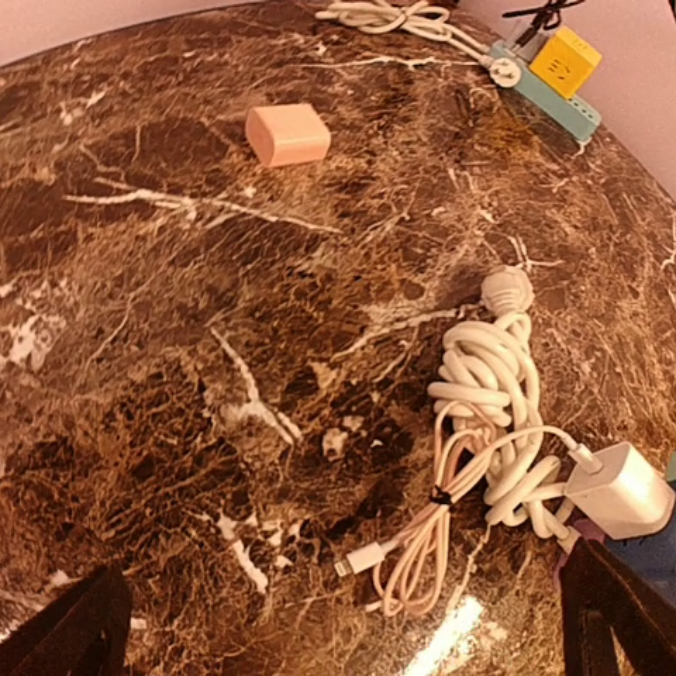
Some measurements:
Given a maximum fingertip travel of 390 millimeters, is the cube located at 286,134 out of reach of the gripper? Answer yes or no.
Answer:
no
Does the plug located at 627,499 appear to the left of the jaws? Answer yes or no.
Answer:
no
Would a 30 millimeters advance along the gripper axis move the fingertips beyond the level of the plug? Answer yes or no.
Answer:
no
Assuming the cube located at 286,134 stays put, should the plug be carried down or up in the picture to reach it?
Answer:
up
